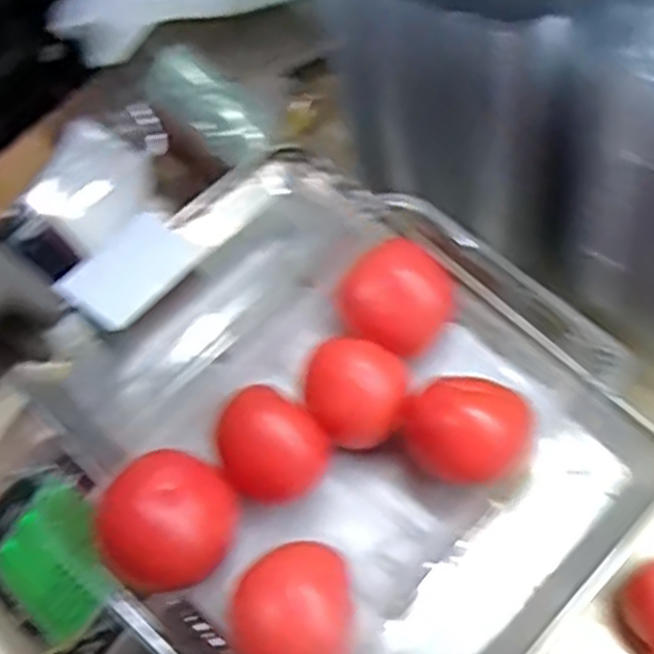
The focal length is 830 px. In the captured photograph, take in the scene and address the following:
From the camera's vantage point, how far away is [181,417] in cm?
45.4

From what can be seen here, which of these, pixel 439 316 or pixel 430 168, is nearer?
pixel 439 316

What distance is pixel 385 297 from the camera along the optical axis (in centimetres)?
46.6

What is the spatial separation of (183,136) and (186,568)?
1.094ft

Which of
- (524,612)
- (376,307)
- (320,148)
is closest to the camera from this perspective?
(524,612)

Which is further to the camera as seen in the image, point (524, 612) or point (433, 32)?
point (433, 32)

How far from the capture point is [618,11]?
47.5cm

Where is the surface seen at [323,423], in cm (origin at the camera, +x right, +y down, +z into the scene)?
(-0.2, 5.2, 44.3)

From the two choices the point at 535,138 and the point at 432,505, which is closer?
the point at 432,505

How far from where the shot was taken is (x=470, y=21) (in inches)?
18.94

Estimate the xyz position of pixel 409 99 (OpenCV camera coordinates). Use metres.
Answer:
(0.055, -0.150, 0.566)

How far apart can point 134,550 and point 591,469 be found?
0.256 metres

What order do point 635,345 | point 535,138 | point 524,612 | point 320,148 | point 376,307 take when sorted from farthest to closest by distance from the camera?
point 320,148 → point 635,345 → point 535,138 → point 376,307 → point 524,612

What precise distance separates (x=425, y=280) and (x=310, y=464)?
0.126m

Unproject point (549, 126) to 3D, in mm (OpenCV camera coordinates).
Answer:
(135, -121, 515)

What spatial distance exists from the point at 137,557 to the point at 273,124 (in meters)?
0.412

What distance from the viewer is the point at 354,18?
555 mm

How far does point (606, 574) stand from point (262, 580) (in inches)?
7.22

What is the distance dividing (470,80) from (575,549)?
11.25 inches

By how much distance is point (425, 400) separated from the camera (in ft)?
1.403

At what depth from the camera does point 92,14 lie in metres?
0.592

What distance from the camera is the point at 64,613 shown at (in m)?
0.496

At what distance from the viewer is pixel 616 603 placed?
1.753 ft
